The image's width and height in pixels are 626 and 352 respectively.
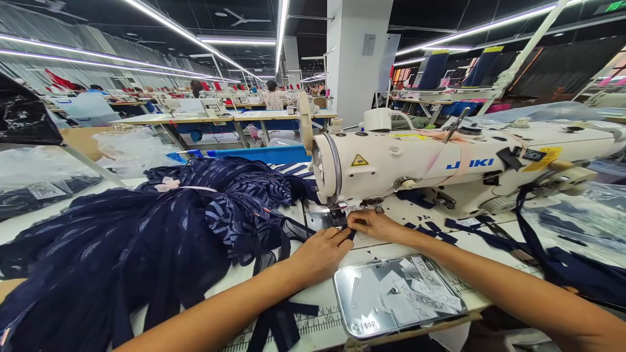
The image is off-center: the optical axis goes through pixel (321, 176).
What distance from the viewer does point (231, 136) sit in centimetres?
228.9

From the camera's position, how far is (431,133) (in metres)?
0.229

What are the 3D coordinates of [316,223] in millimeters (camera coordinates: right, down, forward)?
(-10, 137, 342)

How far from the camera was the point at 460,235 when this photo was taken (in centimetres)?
31.0

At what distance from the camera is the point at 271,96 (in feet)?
8.677

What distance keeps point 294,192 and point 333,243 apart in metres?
0.210

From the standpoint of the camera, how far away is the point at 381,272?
0.817 feet

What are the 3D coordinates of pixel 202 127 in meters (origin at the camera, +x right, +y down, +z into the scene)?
(-1.328, -0.728, 1.740)

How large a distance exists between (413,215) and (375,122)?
0.292 m

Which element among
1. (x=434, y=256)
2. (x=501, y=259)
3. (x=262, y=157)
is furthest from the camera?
(x=262, y=157)

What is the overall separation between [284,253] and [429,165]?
0.890ft

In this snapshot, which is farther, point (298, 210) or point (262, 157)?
point (262, 157)

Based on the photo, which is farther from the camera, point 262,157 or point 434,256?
point 262,157

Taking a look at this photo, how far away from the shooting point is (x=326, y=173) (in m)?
0.176

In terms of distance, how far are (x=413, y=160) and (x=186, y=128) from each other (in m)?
2.321

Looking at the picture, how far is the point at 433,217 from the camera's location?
0.353 m

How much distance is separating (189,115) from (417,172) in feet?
8.049

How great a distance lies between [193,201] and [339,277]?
318 mm

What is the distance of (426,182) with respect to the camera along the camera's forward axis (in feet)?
0.759

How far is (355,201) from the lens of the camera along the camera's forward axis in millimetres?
235

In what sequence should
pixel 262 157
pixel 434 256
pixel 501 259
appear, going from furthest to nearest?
pixel 262 157 → pixel 501 259 → pixel 434 256

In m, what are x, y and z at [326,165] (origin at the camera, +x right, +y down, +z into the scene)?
(0.007, -0.016, 0.174)
